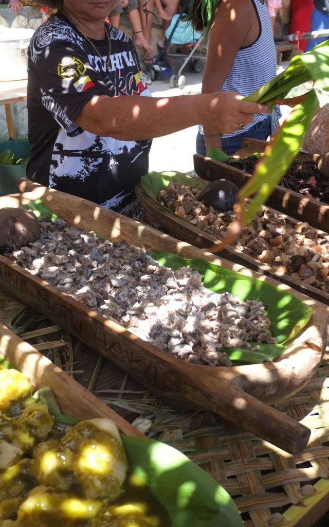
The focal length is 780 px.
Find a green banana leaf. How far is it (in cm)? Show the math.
Location: (229, 281)
Endpoints: (36, 201), (294, 336)
Apparent span = sqrt((294 - 36)^2 + (336 - 201)^2) = 291 px
True span ≈ 69.9 cm
Depth = focal length * true span / apparent span = 780 * 69.9 / 291 = 187.4 cm
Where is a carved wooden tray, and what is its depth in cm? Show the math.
Location: (279, 193)
Endpoints: (196, 154), (328, 216)
Apparent span = sqrt((328 - 196)^2 + (216 - 154)^2) = 146 px
True span ≈ 46.0 cm
Depth = focal length * true span / apparent span = 780 * 46.0 / 146 = 245.8 cm
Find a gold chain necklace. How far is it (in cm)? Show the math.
Location: (91, 42)
Endpoints: (64, 11), (110, 68)
Apparent span = sqrt((110 - 64)^2 + (68 - 11)^2) = 73 px
True span ≈ 21.0 cm
Depth = focal length * true span / apparent span = 780 * 21.0 / 73 = 224.4 cm
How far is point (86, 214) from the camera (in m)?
2.211
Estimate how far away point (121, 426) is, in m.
1.549
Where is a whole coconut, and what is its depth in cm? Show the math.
Location: (219, 195)
Endpoints: (199, 197), (238, 192)
Apparent span = sqrt((238 - 199)^2 + (197 - 192)^2) = 39 px
True span ≈ 11.9 cm
Depth = focal length * true span / apparent span = 780 * 11.9 / 39 = 238.0 cm
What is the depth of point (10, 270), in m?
1.943
